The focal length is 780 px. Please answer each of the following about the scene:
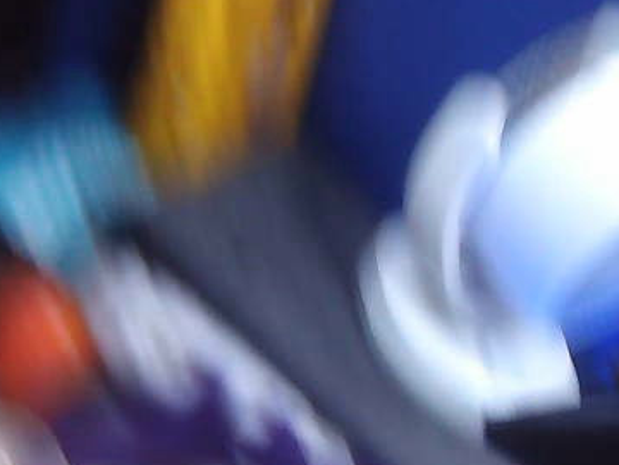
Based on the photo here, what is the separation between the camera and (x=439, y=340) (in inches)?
24.53

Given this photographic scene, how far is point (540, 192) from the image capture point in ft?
1.710

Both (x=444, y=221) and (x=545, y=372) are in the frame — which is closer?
(x=444, y=221)

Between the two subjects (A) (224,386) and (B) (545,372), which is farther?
(B) (545,372)

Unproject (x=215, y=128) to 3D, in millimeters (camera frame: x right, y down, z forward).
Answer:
(-86, -96, 726)

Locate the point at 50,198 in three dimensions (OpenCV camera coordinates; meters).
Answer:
(-0.203, -0.026, 0.631)

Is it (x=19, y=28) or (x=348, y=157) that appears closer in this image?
(x=19, y=28)

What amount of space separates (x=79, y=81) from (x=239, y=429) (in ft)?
1.291

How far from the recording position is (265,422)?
1.777 feet

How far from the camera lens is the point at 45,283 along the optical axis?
0.540m

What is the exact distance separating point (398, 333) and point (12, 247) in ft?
0.974

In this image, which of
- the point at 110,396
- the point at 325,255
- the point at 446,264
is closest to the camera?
the point at 110,396

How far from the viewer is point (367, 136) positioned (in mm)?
783

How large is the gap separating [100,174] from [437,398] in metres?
0.332

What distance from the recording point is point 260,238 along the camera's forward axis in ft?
2.126

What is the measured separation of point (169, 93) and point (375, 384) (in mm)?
319

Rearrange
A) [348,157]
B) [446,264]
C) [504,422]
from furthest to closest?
[348,157] → [446,264] → [504,422]

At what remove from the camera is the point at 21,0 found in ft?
2.105

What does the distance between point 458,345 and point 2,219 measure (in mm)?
365

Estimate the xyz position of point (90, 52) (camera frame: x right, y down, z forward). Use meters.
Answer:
(-0.203, -0.167, 0.742)

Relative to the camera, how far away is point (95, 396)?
52.8 centimetres

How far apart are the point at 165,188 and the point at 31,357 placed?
171 mm

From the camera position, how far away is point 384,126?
76.8 centimetres
